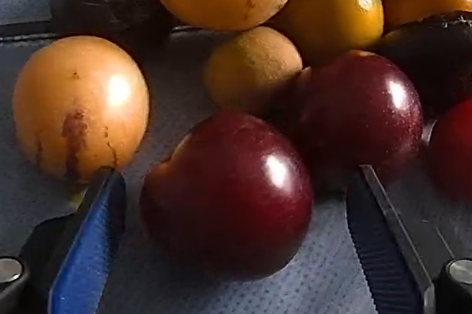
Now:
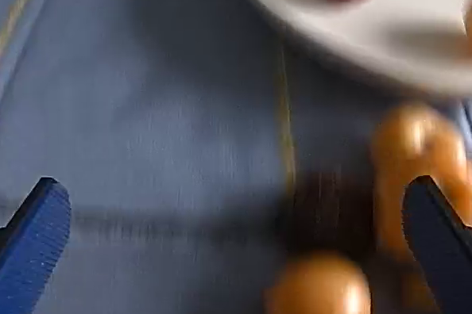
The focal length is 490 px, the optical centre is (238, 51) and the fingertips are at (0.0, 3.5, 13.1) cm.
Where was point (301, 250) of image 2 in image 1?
[63, 35]
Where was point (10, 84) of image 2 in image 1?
out of view
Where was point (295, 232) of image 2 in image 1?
[67, 20]
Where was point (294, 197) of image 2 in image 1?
out of view
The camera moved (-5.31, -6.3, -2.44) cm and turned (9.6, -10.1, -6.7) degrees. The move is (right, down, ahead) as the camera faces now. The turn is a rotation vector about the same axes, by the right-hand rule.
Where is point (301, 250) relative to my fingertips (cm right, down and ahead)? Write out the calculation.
In image 1: (63, 35)
Lens distortion: too large to triangulate
Depth by eye ~ 18.0 cm
Right of the camera ~ 2.5 cm
Down from the camera ~ 7.8 cm
From the fingertips = (right, down, depth) - fingertips = (2.5, 7.8, 18.0) - (0.0, 3.5, 13.1) = (2.5, 4.3, 4.9) cm
Would closing now pinch that exact spot? no
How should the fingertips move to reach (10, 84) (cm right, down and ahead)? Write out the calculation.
In image 1: out of view, so can't triangulate
Depth by eye ~ 23.7 cm
Right of the camera ~ -11.9 cm
Down from the camera ~ 1.7 cm
From the fingertips = (right, down, depth) - fingertips = (-11.9, 1.7, 23.7) - (0.0, 3.5, 13.1) = (-11.9, -1.8, 10.6) cm
Would closing now pinch that exact spot? no
